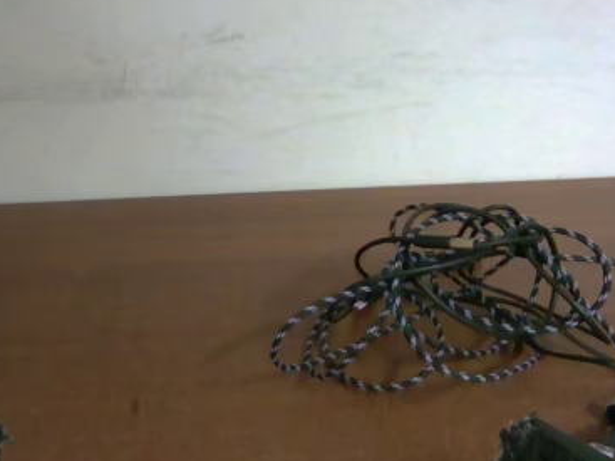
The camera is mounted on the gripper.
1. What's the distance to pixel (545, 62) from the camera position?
~599mm
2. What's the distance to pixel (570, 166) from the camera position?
~658mm
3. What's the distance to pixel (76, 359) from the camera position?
~372mm
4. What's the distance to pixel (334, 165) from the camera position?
~630mm
